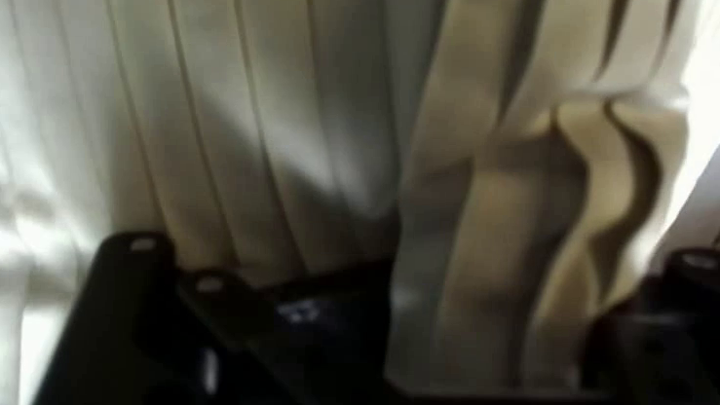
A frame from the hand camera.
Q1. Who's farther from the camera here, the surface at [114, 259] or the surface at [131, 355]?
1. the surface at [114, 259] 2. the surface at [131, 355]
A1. 1

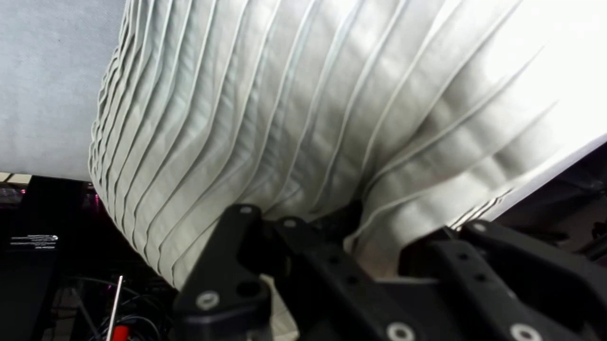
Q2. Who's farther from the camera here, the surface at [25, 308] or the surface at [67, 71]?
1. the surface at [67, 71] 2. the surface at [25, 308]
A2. 2

